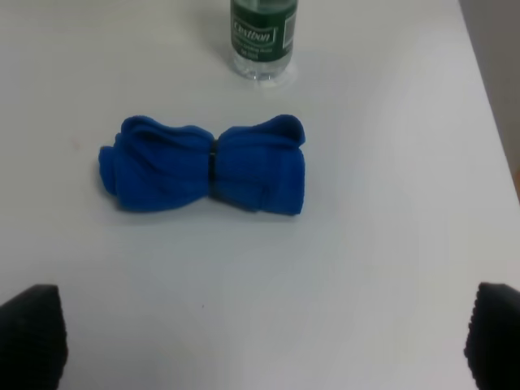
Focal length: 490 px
Q1. Gripper needs to go left or right to reach the rolled blue cloth at x=203, y=165?
A1. left

Q2. Is the rolled blue cloth at x=203, y=165 still farther away than 20 inches along the line the tool tip is pointing? (yes/no)
A2. No.

